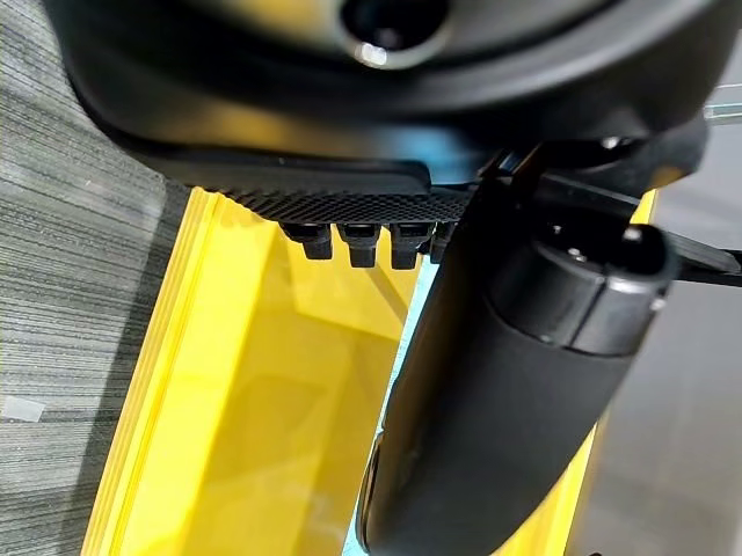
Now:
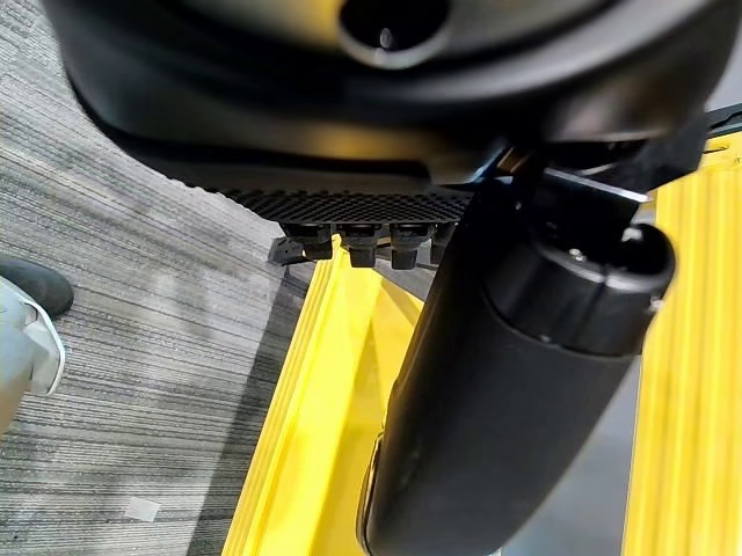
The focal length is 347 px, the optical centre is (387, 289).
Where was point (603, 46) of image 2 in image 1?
on the gripper
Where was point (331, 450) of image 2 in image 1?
[235, 347]
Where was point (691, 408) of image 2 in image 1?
hidden
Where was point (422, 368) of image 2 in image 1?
on the gripper
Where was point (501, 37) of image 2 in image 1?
on the gripper
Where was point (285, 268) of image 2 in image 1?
hidden
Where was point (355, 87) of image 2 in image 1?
on the gripper
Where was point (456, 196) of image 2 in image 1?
on the gripper
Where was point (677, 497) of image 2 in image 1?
hidden
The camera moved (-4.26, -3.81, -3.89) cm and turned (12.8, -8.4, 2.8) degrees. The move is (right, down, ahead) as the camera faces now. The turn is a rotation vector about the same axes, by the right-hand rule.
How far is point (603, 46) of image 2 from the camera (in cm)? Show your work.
Same point in image 1: it moves with the camera, so can't triangulate
Estimated depth: about 4.0 cm
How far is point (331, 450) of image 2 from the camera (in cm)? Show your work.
Same point in image 1: (235, 347)
Lens distortion: small
Without the rotation = (235, 347) rotated by (-12.8, 8.4, -2.8) degrees = (290, 432)
Parallax in x = 290 - 331 = -41 px
Pixels from centre = 290 - 387 = -97 px
Depth = (focal length * move right - pixels from centre * move ahead) / parallax = (347 * (-4.26) - (-97) * (-3.89)) / (-41) = (-1478.22 - 377.33) / (-41) = -1855.55 / (-41) = 45.3 cm
